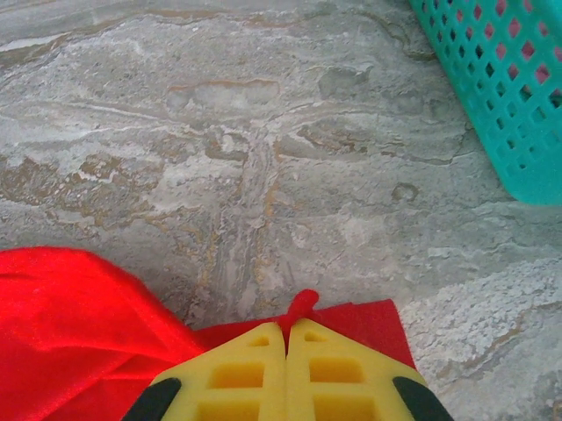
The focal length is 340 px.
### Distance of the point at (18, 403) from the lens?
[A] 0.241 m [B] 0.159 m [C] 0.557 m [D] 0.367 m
[B]

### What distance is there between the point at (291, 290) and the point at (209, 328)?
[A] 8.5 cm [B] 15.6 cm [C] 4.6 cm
[C]

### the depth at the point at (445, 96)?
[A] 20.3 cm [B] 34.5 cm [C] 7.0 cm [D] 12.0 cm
[A]

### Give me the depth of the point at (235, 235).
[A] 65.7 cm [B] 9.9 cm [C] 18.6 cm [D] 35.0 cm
[C]

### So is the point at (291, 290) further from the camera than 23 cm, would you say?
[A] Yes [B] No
[B]

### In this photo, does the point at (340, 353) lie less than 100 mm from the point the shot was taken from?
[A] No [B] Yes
[B]

